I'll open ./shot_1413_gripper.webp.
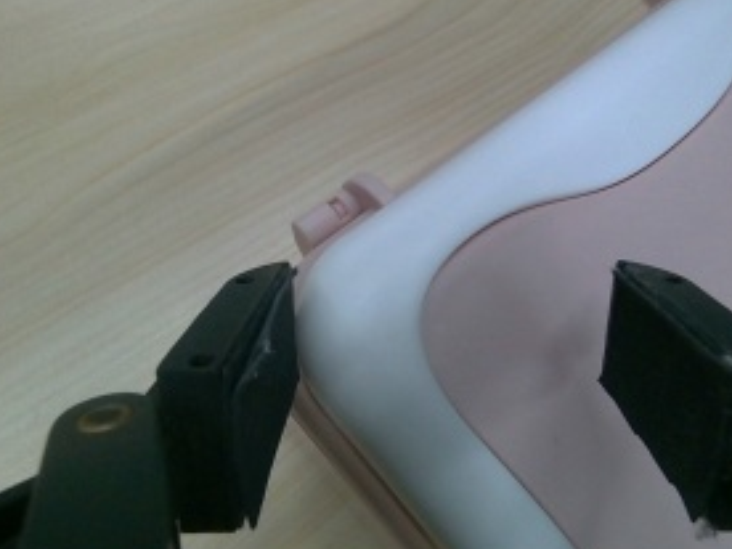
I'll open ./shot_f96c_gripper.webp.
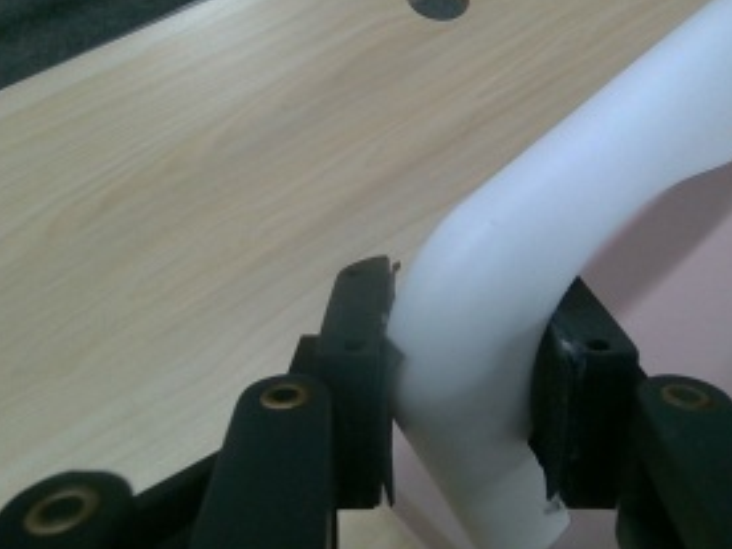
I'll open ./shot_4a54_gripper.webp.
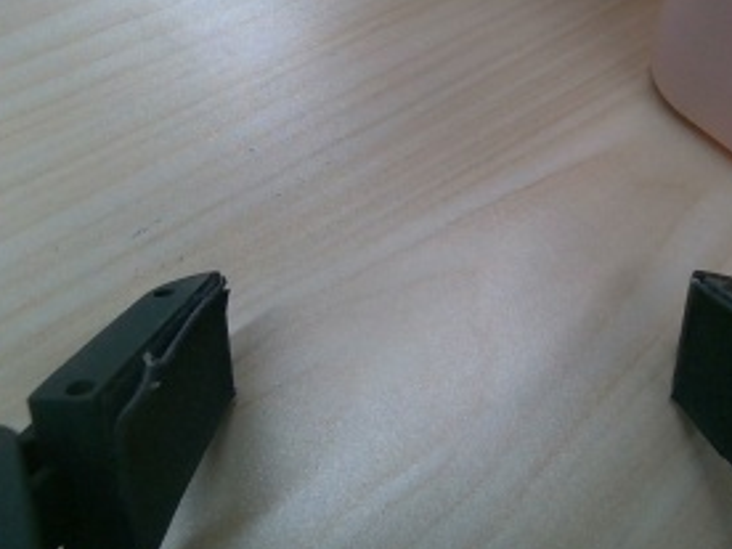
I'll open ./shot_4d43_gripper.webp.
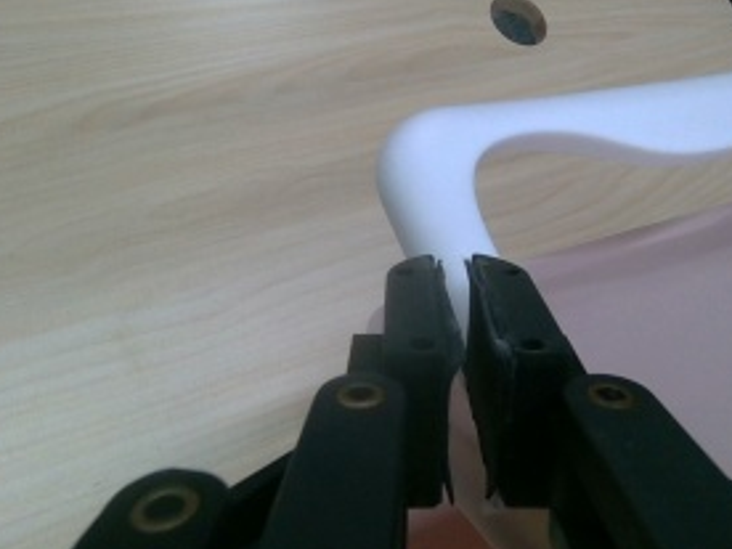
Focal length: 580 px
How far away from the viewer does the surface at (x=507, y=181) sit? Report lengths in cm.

38.7

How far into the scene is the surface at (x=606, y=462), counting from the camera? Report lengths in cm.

6.0

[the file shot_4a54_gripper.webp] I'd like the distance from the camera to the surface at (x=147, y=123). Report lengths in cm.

13.6

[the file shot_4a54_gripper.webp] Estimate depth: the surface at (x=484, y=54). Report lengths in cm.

14.4

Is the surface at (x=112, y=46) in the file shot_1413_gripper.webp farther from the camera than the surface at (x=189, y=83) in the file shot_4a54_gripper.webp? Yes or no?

yes

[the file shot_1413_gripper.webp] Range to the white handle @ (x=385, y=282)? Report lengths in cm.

10.3

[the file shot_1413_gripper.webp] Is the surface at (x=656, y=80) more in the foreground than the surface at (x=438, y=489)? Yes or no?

no

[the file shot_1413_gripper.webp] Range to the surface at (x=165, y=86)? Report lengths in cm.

28.0

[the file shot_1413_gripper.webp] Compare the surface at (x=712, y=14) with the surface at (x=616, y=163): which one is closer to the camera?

surface at (x=616, y=163)

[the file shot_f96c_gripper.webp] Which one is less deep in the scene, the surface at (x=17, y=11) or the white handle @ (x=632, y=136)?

white handle @ (x=632, y=136)

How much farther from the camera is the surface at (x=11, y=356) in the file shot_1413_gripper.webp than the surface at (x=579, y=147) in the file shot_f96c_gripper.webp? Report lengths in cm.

14.9

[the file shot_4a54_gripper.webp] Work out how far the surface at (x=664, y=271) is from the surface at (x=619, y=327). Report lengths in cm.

1.7

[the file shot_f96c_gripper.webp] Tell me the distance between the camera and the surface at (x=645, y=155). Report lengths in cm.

9.1

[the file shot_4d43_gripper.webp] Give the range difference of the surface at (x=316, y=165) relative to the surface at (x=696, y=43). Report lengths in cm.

-13.4

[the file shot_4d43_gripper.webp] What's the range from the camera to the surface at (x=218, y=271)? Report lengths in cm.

31.9

